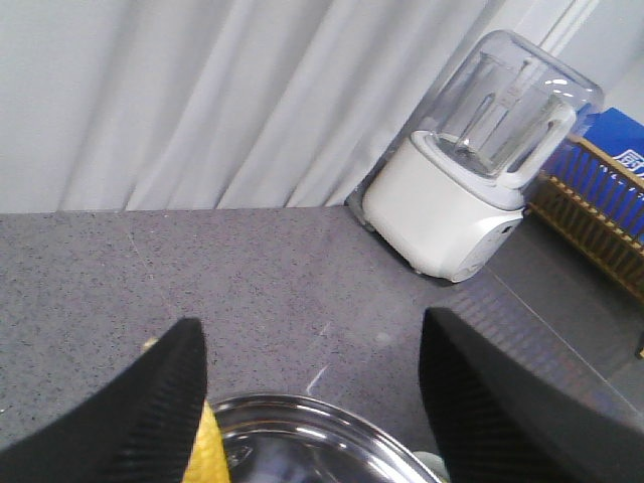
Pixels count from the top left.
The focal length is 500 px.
[request] The white blender at <473, 192> or the spot at pixel <624, 136>: which one is nearer the camera?
[reply] The white blender at <473, 192>.
[request] Range to the curtain at <202, 101>?
[reply] 526 mm.
[request] The spot at pixel <77, 182> is how far from the camera?
[reply] 496 mm.
[request] is the spot at pixel <432, 32> closer than 1000 mm to the camera
[reply] Yes.
[request] For this image, determine the depth of the spot at pixel <63, 220>.
[reply] 503 mm.
